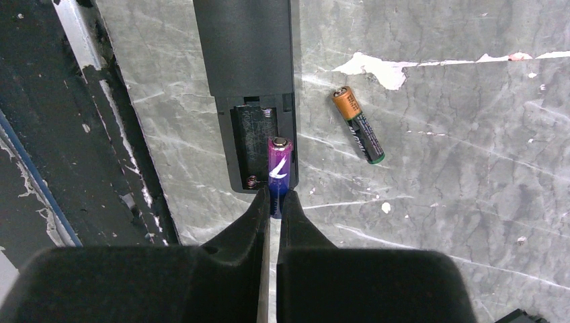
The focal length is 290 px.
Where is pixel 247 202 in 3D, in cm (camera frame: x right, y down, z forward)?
(-2.6, 2.6, 17.7)

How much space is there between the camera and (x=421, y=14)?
0.403 ft

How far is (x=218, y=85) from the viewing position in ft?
0.420

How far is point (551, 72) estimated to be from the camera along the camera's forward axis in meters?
0.134

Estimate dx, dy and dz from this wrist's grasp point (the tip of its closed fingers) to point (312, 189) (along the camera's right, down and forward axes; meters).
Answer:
(0.019, -0.002, 0.022)

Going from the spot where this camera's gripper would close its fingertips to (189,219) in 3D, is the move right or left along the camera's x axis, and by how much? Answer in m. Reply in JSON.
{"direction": "left", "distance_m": 0.059}

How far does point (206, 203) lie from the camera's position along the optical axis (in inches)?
7.03

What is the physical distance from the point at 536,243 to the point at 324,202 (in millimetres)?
144

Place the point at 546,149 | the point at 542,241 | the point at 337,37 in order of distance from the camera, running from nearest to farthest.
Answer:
the point at 337,37, the point at 546,149, the point at 542,241

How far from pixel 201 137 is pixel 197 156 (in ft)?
0.040

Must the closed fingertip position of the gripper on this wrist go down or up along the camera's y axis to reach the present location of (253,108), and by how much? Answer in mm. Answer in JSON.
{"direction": "up", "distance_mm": 43}

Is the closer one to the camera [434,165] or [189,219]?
[434,165]

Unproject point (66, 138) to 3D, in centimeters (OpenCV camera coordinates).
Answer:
(-12.2, -1.2, 15.7)

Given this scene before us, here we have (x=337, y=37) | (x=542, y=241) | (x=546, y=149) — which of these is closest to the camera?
(x=337, y=37)

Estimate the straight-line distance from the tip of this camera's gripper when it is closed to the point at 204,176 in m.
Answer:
0.049

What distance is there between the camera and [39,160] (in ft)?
0.538

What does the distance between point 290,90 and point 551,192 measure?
0.164 metres

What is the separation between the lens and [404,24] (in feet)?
0.411

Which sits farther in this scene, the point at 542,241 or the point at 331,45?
the point at 542,241

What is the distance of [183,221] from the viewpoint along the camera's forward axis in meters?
0.186

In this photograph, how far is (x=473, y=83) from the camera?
137 mm

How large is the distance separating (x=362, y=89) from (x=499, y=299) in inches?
7.97

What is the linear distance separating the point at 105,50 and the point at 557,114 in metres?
0.223

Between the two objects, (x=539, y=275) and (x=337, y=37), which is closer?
(x=337, y=37)

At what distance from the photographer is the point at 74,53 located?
13.4cm

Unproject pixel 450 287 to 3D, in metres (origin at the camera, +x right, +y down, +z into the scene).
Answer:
(0.017, 0.014, 0.031)

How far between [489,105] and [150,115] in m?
0.170
